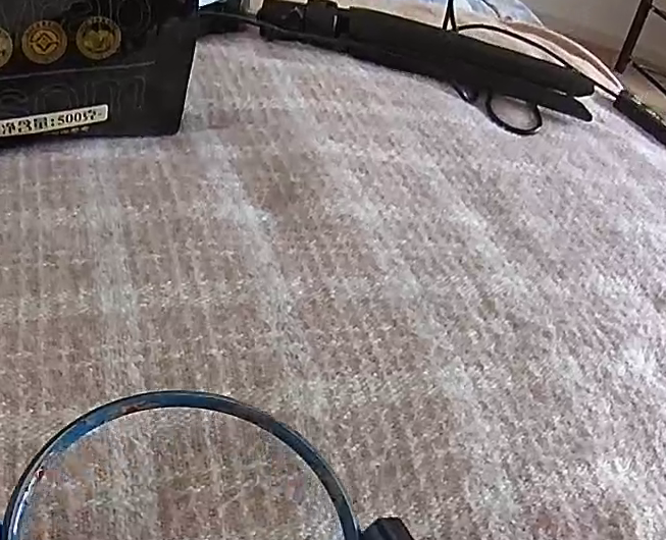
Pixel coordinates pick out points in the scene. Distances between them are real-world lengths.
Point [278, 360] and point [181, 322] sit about 0.030 m from each other.
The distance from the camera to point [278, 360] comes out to 0.177 m.
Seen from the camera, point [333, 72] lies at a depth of 0.329 m.
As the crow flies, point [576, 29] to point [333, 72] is 1.904 m.
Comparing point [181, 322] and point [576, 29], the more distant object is point [576, 29].
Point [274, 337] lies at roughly 0.182 m from the camera.
